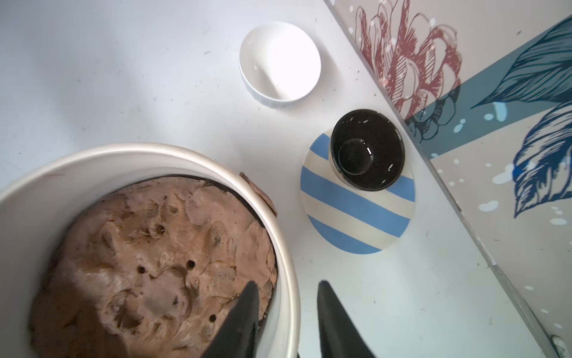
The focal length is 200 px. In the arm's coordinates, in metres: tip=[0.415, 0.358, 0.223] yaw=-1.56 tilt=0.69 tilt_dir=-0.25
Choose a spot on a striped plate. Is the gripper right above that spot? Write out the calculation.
Striped plate: pixel (358, 219)
Where the gripper would land: (267, 256)
Offset right in the image ≈ 0.159 m
Offset up in the image ≈ 0.033 m
Image right, in the arm's axes = (cos(yaw), sin(yaw)) = (cos(-1.56), sin(-1.56)) = (0.011, -1.000)
Image up, in the arm's axes = (-sin(yaw), cos(yaw)) = (1.000, 0.011)
Move = offset right × image right + offset up × image up = 0.159 × (0.011, -1.000) + 0.033 × (1.000, 0.011) = (0.035, -0.159) m
Goal = tip + move = (0.415, 0.358) + (0.035, -0.159) = (0.450, 0.199) m
Length of the move = √(0.035² + (-0.159)²) = 0.163 m
Lined up (within 0.02 m)? 0.163 ≥ 0.02, so no
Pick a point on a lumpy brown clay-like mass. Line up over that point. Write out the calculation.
Lumpy brown clay-like mass: pixel (159, 256)
Where the gripper would land: (267, 256)
Offset right in the image ≈ -0.092 m
Offset up in the image ≈ 0.002 m
Image right, in the arm's axes = (cos(yaw), sin(yaw)) = (cos(-1.56), sin(-1.56)) = (0.011, -1.000)
Image up, in the arm's axes = (-sin(yaw), cos(yaw)) = (1.000, 0.011)
Move = offset right × image right + offset up × image up = -0.092 × (0.011, -1.000) + 0.002 × (1.000, 0.011) = (0.001, 0.092) m
Goal = tip + move = (0.415, 0.358) + (0.001, 0.092) = (0.416, 0.450) m
Length of the move = √(0.001² + 0.092²) = 0.092 m
Lined up before moving (within 0.02 m)? 0.092 ≥ 0.02, so no
